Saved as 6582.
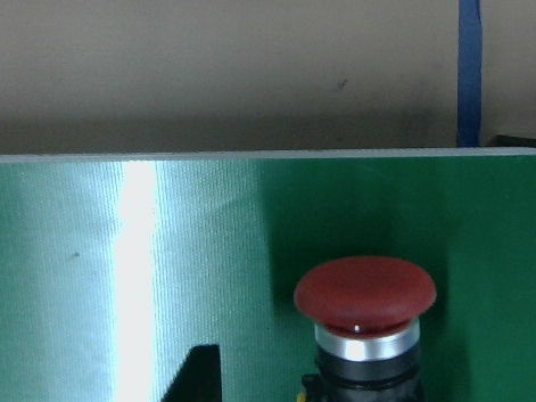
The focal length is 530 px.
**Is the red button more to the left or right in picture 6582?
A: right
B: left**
A: right

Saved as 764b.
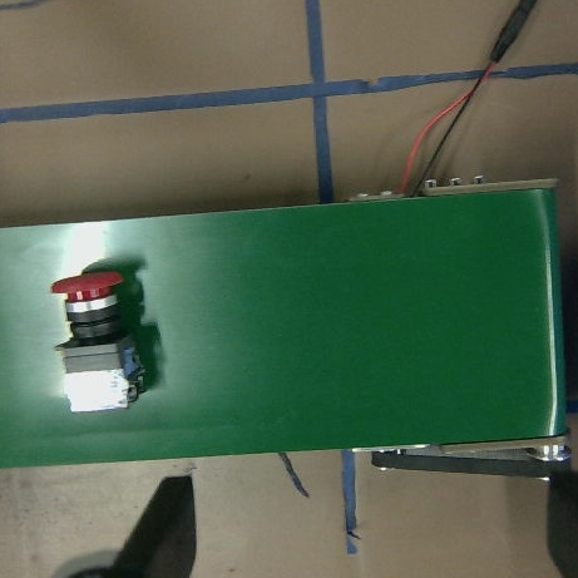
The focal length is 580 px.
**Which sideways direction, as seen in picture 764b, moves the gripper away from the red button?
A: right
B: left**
A: right

